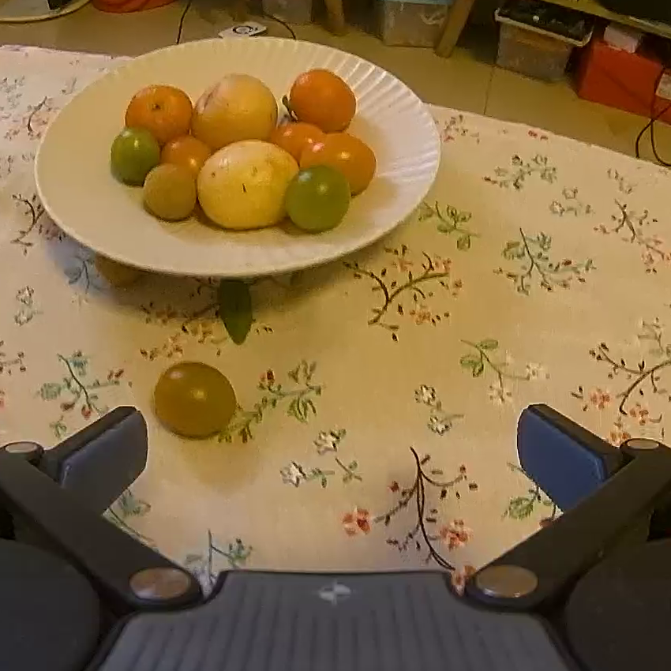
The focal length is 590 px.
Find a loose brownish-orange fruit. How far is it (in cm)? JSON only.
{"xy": [196, 399], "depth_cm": 21.1}
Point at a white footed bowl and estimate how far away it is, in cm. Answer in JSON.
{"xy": [401, 205], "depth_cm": 26.1}
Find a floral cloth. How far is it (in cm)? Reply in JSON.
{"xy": [654, 292], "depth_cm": 27.5}
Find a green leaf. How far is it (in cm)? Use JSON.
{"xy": [235, 309], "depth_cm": 26.4}
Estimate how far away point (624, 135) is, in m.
0.96
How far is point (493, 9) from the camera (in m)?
1.06
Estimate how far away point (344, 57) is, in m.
0.35
